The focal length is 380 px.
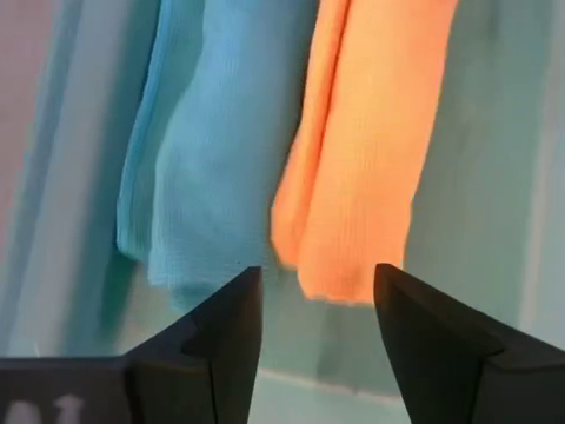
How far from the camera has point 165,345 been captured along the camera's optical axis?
0.201ft

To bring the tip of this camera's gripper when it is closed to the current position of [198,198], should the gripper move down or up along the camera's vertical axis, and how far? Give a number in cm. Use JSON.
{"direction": "up", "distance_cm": 2.5}

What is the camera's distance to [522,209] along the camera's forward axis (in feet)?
0.494

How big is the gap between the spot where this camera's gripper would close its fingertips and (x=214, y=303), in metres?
0.038

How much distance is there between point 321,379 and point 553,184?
122 mm

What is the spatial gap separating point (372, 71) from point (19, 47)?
18.6 centimetres

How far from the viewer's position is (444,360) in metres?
0.067

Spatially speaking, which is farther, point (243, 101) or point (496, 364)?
point (243, 101)

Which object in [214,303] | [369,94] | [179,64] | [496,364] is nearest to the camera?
[496,364]

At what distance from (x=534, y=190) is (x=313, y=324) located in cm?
10.4

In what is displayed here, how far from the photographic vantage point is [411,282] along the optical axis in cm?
9.1

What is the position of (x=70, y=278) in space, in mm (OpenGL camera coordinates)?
(-87, -27, -155)

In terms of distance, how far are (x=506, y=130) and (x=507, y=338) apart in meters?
0.119

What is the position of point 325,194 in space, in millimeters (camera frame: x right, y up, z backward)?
(15, 6, -132)

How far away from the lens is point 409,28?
0.128 meters

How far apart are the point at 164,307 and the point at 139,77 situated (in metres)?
0.102

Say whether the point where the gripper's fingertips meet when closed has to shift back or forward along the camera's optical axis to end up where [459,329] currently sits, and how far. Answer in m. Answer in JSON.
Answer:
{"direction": "back", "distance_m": 0.043}

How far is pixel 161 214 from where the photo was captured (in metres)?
0.141

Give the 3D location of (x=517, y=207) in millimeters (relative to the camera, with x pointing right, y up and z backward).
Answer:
(93, 2, -151)

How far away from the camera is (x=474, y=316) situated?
72 mm

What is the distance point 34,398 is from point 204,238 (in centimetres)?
10.8

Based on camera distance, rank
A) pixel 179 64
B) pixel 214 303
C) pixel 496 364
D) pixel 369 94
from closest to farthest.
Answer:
pixel 496 364
pixel 214 303
pixel 369 94
pixel 179 64

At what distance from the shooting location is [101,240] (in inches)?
6.34

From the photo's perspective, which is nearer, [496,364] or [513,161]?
[496,364]

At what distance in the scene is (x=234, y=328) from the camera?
0.230 ft

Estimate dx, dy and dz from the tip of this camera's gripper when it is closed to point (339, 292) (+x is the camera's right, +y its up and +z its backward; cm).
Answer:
(1.0, -0.8, -2.3)
